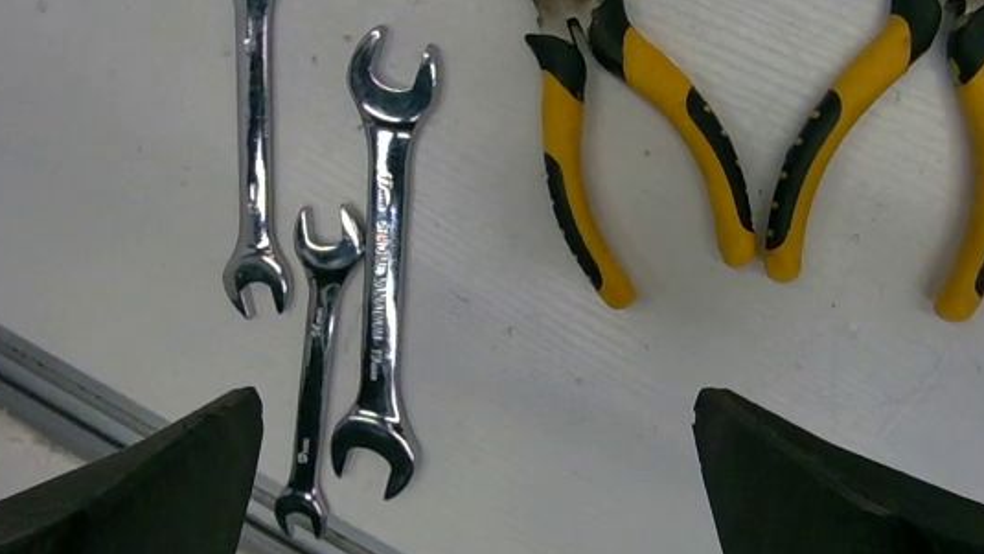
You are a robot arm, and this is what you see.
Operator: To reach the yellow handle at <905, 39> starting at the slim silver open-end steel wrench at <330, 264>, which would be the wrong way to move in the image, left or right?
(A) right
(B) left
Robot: B
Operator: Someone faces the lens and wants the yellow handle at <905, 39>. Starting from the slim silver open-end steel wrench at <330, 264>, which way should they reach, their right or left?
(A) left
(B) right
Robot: A
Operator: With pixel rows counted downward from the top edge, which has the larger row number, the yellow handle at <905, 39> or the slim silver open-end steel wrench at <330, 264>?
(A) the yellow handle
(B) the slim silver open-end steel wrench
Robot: B
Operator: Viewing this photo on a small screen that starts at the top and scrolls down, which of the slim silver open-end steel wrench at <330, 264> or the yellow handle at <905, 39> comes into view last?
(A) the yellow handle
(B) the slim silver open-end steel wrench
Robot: B
